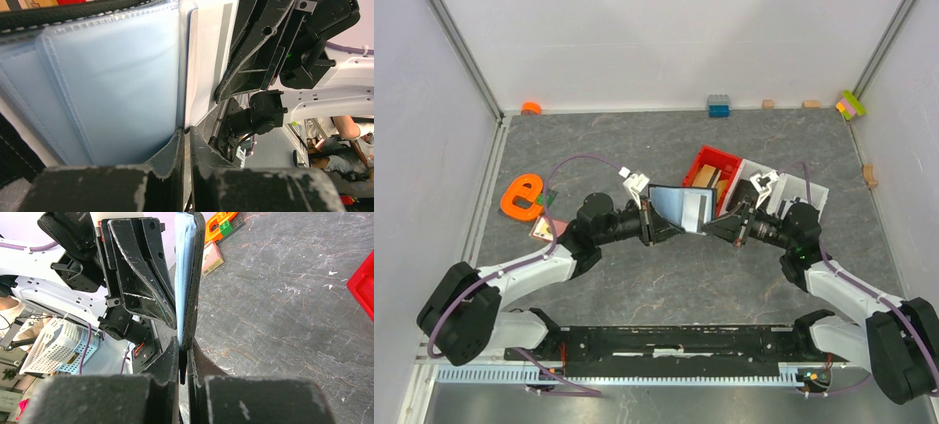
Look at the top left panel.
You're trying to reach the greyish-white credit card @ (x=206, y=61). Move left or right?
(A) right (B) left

A

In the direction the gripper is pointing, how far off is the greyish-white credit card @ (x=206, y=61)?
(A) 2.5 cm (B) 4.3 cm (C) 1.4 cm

A

